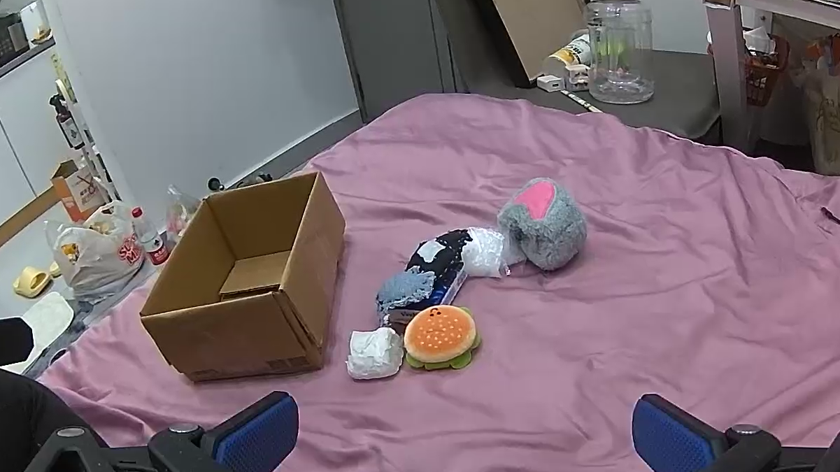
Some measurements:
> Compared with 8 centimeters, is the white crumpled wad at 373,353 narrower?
yep
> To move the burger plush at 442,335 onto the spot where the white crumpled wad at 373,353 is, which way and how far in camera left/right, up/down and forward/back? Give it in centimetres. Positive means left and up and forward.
(5.4, -1.4, -0.3)
